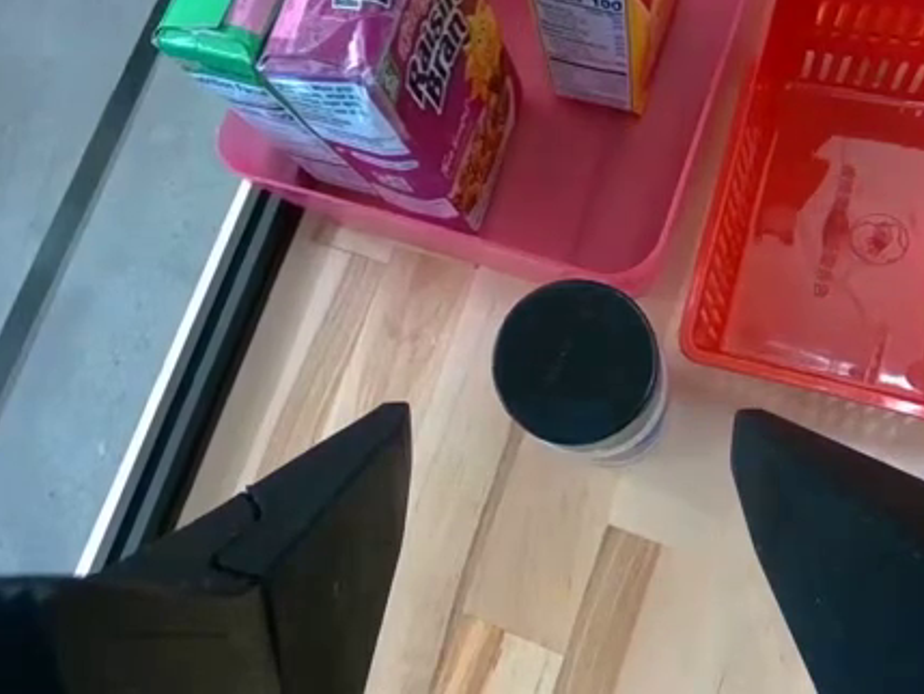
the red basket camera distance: 279 mm.
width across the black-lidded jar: 45 mm.
